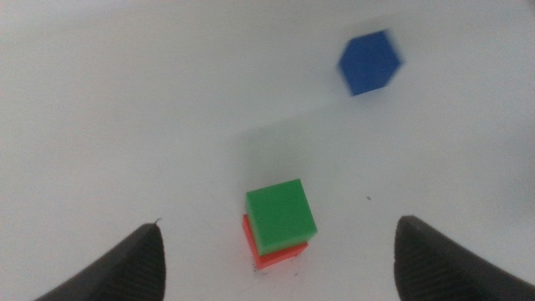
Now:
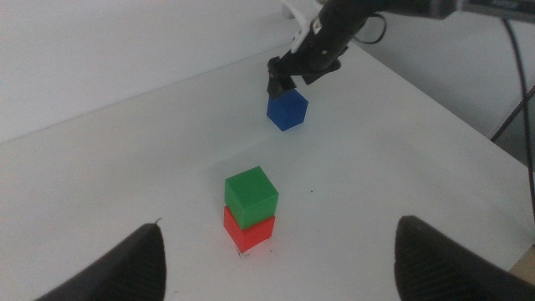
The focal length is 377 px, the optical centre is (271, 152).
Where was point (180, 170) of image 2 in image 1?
[203, 131]
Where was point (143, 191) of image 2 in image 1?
[152, 151]
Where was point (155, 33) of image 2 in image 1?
out of view
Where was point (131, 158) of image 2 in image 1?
[146, 100]
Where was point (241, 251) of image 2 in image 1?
[258, 266]
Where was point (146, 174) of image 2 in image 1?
[161, 128]
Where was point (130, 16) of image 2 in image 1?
out of view
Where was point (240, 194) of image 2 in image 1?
[262, 223]
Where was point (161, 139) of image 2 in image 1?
[188, 79]
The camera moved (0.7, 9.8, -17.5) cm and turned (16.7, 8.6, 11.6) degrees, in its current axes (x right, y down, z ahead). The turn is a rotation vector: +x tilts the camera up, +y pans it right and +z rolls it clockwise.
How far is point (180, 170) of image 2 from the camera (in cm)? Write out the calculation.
Match in image 1: (203, 131)
Lens distortion: small
With the camera's turn undone = (203, 131) rotated by (-16.7, -8.6, -11.6) degrees = (148, 265)
Disparity in y = 265 - 170 = 95 px
Pixels from centre = 265 - 152 = 113 px
Depth = (focal length × move down - pixels from centre × move ahead) / disparity = (377 × 9.8 - 113 × (-17.5)) / 95 = (3694.6 - (-1977.5)) / 95 = 5672.1 / 95 = 59.7 cm
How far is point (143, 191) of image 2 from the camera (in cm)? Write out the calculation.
Match in image 1: (152, 151)
Lens distortion: small
With the camera's turn undone = (152, 151) rotated by (-16.7, -8.6, -11.6) degrees = (92, 301)
Disparity in y = 301 - 191 = 110 px
Pixels from centre = 301 - 152 = 149 px
Depth = (focal length × move down - pixels from centre × move ahead) / disparity = (377 × 9.8 - 149 × (-17.5)) / 110 = (3694.6 - (-2607.5)) / 110 = 6302.1 / 110 = 57.3 cm
